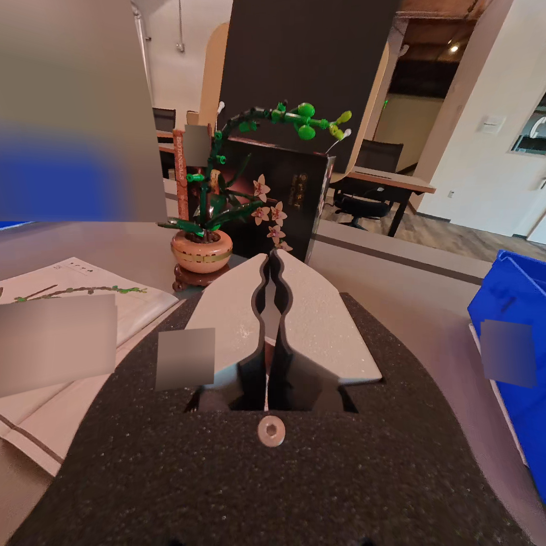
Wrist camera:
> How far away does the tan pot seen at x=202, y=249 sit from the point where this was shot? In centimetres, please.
Approximately 28.7 centimetres
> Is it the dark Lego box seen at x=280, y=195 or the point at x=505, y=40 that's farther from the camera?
The point at x=505, y=40
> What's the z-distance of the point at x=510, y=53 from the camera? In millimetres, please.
Approximately 3008 millimetres
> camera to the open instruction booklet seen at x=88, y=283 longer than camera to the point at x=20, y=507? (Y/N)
Y
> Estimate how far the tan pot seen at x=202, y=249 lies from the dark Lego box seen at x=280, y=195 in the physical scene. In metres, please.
Approximately 0.151 metres
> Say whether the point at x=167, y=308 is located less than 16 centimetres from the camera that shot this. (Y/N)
N
